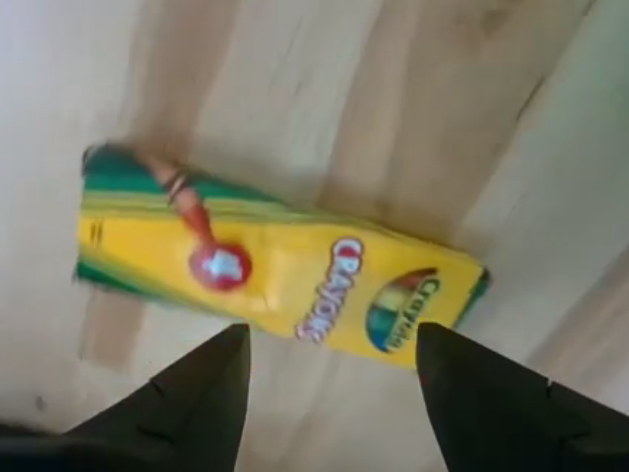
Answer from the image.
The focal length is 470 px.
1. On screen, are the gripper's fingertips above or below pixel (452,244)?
below
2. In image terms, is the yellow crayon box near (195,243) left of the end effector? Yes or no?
yes
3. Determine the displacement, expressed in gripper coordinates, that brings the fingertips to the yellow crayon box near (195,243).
left by 33 mm, up by 21 mm, forward by 6 mm
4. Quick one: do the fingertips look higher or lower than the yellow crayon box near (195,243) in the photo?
lower
